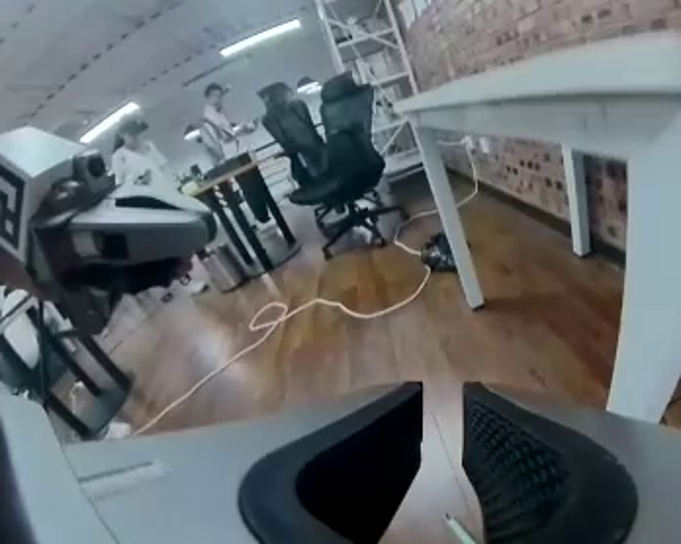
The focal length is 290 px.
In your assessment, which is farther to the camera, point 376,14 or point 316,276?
point 376,14

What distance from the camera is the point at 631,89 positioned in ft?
0.258

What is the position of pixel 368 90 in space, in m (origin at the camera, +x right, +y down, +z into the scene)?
(0.128, -1.200, 1.775)

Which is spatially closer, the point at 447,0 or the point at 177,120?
the point at 447,0

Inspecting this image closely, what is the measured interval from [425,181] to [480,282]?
1.752 metres

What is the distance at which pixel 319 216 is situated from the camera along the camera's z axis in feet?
8.825

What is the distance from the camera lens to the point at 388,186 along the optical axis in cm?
285.7

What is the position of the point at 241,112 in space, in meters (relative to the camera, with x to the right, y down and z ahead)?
(-1.851, -2.677, 4.886)

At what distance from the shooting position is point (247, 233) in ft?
7.193

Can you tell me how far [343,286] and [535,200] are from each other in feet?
3.619

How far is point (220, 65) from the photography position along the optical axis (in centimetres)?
439.0

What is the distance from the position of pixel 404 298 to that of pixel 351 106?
141.4cm

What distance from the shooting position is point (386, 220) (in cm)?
216.4

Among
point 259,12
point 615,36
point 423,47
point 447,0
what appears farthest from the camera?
point 259,12

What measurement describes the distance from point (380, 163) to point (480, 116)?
1631 mm

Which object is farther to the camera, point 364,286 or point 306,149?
point 306,149

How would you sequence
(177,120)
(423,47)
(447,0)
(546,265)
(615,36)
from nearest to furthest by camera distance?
1. (615,36)
2. (546,265)
3. (447,0)
4. (423,47)
5. (177,120)

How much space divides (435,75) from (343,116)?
0.764 m

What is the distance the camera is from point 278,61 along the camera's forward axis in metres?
4.580

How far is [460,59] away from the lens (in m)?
1.346

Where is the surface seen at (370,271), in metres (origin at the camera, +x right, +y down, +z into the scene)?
(0.161, -0.004, 1.621)

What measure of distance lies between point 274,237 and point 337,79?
159.1cm

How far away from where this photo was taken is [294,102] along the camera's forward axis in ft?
6.994
